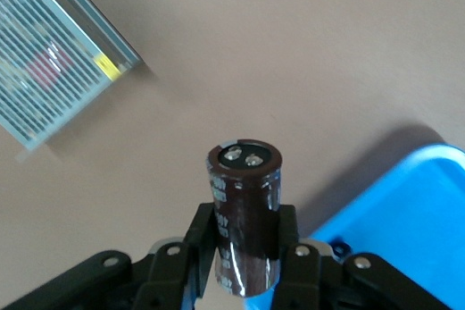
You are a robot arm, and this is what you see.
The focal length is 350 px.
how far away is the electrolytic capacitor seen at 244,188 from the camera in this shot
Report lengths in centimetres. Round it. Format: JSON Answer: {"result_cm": 13}
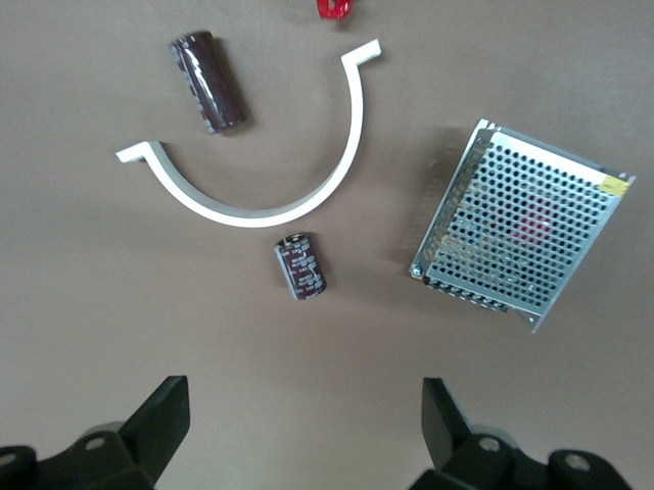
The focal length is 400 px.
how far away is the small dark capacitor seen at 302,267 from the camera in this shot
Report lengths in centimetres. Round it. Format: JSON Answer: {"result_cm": 31}
